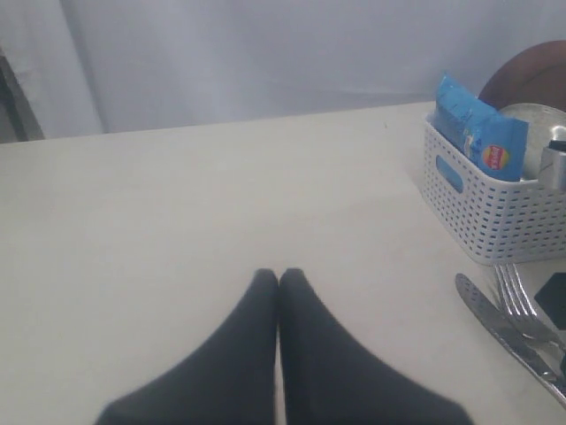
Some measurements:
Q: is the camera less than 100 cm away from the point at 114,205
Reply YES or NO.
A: YES
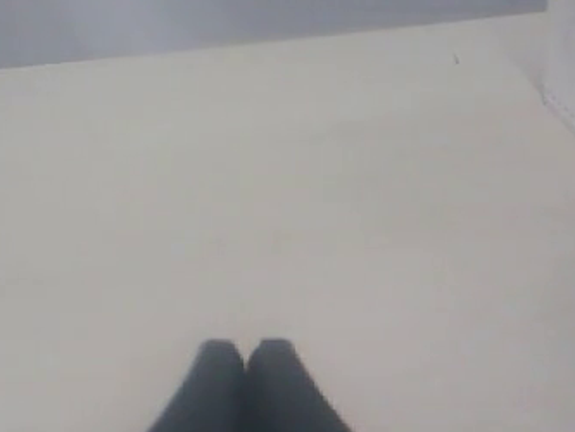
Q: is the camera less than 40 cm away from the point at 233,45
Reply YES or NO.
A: NO
